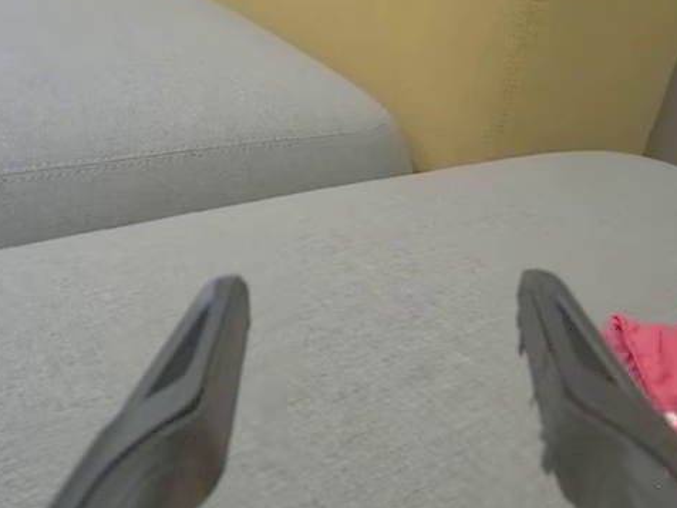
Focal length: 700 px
I'd like the distance from the camera to the surface at (256,411). Round it.

Roughly 10 inches.

How much greater is the camera distance to the surface at (427,182) than to the surface at (410,421)? Round it.

Roughly 10 inches.

Which is nearest the camera out of the surface at (320,349) and the surface at (420,133)?

The surface at (320,349).

What distance is the surface at (279,363) from the camera at? Round it.

Roughly 11 inches.

Estimate the distance from the camera to the surface at (361,406). Round it.

Roughly 10 inches.

How far is the surface at (427,182) to the surface at (320,349)? Round it.

Roughly 10 inches.

